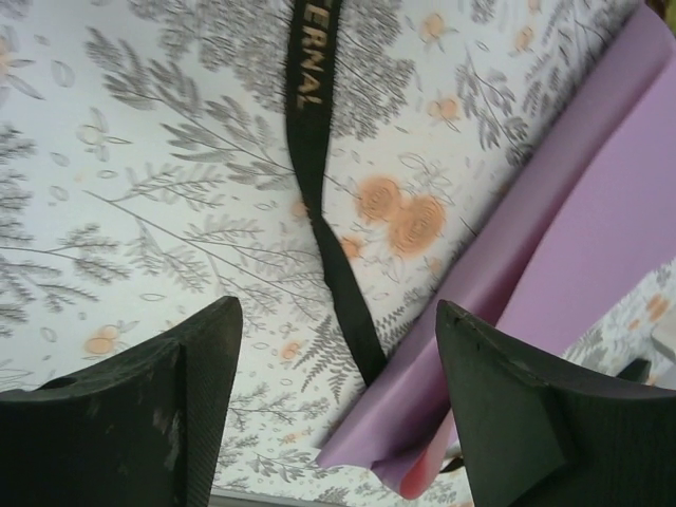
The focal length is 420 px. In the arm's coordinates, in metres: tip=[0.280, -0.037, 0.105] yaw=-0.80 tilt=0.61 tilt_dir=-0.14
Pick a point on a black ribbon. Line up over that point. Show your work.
Black ribbon: pixel (313, 32)
Spot straight below the gripper: (253, 213)
Gap right in the picture ≈ 0.036 m
Gap up in the picture ≈ 0.088 m
Picture right, in the arm's axes = (cos(yaw), sin(yaw)) = (cos(-0.80), sin(-0.80)) = (0.697, -0.717)
Picture up, in the arm's axes = (-sin(yaw), cos(yaw)) = (0.717, 0.697)
Move = gap right × picture right + gap up × picture up = 0.036 × (0.697, -0.717) + 0.088 × (0.717, 0.697) = (0.088, 0.036) m
Goal = tip + move = (0.280, -0.037) + (0.088, 0.036) = (0.368, -0.001) m
Distance to move = √(0.088² + 0.036²) = 0.095 m
Already lined up (within 0.02 m)? 0.095 ≥ 0.02, so no
